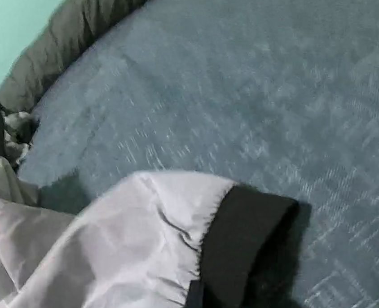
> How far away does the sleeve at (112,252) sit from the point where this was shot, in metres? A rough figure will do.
0.17
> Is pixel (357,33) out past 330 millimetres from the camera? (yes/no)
no
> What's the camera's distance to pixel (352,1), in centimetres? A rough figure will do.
18
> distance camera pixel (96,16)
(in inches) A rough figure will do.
26
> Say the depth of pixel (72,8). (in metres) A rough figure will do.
0.66
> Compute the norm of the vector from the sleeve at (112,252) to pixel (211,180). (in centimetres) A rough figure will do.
8
